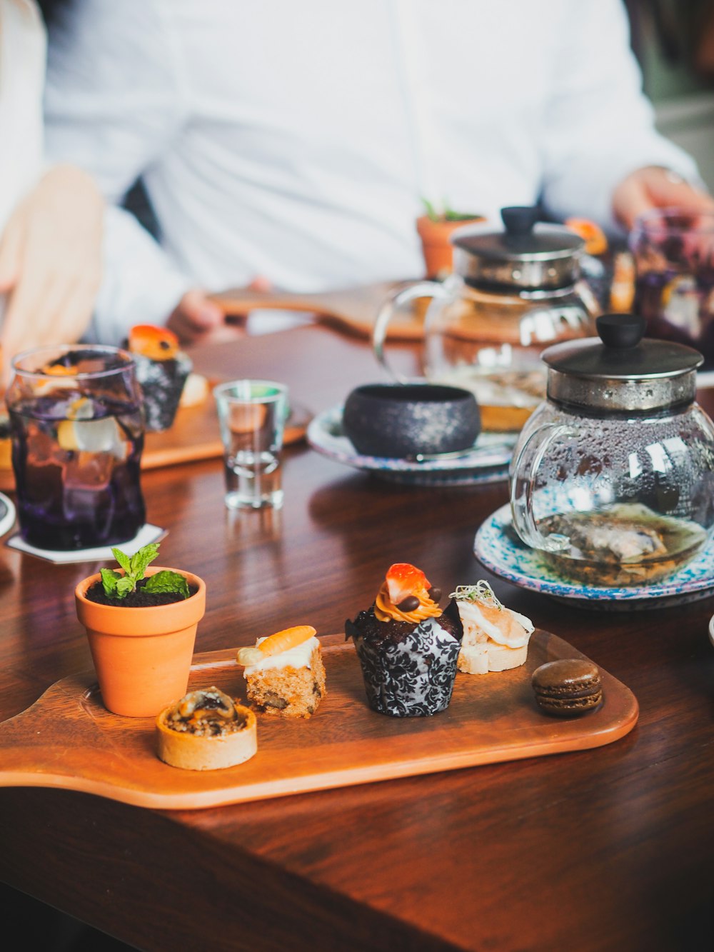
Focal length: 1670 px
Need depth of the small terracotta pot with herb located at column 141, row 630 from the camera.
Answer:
0.809 meters
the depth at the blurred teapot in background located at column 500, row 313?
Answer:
1.192 meters
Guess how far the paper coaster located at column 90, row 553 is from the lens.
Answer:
1.016 meters
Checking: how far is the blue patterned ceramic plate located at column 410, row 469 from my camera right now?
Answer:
1.097 meters
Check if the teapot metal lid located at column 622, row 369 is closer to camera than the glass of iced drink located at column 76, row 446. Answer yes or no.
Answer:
yes
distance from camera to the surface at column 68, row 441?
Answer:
1.023 meters
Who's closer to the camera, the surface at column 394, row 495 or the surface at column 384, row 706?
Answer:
the surface at column 384, row 706
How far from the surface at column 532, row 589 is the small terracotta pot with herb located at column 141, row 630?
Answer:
0.229 meters
